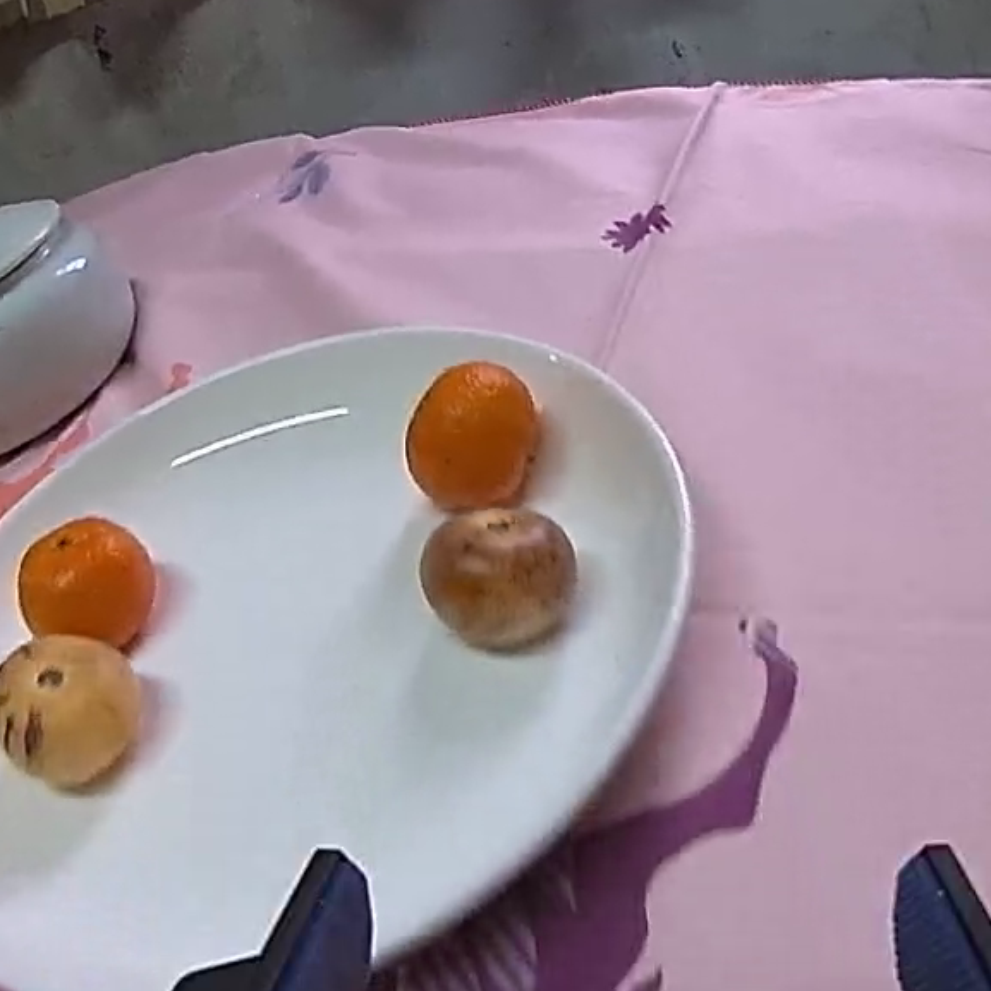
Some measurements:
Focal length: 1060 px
Q1. In the camera image, which way does the gripper travel when it goes straight from the white jar at [9, 320] over to the tan round fruit at [495, 569]: left or right?
A1. Right.

Q2. If a tool sweeps the tan round fruit at [495, 569] leftward in the camera image, does the tan round fruit at [495, 569] get closer to the white jar at [9, 320]?
A2. Yes.

Q3. If the robot must push one through a tight opening, which is the riskier choice, the tan round fruit at [495, 569] or the white jar at [9, 320]?
A3. The white jar.

Q4. Is the statement that the tan round fruit at [495, 569] outsizes the white jar at [9, 320] in real life untrue?
A4. Yes.

Q5. Taking image rows numbered from the top, is the row of the tan round fruit at [495, 569] minus the row of the white jar at [9, 320] positive or negative?
A5. Positive.

